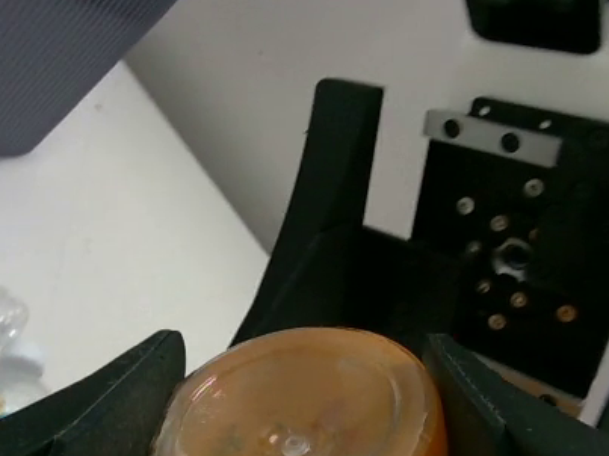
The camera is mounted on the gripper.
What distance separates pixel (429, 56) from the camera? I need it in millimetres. 694 millimetres
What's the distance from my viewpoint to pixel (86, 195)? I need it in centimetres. 62 centimetres
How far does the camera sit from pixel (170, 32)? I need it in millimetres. 837 millimetres
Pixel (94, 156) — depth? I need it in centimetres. 66 centimetres
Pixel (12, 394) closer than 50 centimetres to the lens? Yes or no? yes
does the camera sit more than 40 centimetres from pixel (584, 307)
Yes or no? no
